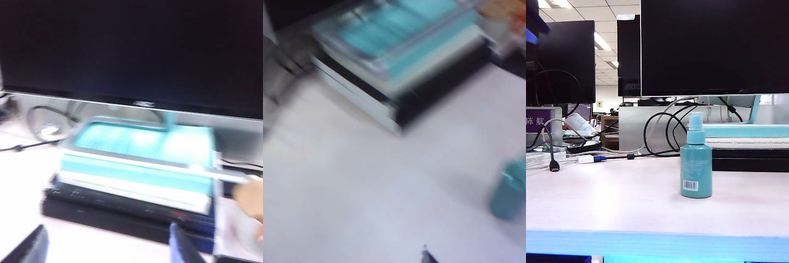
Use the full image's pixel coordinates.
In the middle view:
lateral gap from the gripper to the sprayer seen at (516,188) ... right 7 in
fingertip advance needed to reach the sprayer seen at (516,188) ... 8 in
